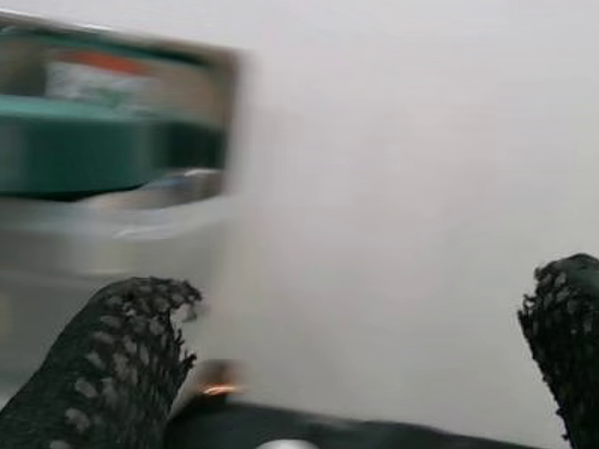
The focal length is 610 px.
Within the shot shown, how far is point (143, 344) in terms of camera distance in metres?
0.080

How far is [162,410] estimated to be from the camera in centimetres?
8.2

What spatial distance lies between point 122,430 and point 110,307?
0.062ft

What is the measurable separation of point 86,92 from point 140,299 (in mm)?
593

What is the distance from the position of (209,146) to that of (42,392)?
567 mm

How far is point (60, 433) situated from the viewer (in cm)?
6.1

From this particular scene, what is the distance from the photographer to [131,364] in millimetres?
75

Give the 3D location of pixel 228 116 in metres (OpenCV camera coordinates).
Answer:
(-0.070, -0.109, 0.621)

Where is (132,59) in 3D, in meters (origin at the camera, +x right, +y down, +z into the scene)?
(-0.168, -0.166, 0.624)

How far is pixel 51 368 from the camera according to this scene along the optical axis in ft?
0.229

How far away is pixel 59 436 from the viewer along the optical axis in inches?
2.38

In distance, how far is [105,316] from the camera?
3.13 inches

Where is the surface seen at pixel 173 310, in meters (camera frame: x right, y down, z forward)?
(-0.019, 0.013, 0.090)

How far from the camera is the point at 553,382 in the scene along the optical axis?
8.7cm

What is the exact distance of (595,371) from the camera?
0.078 metres
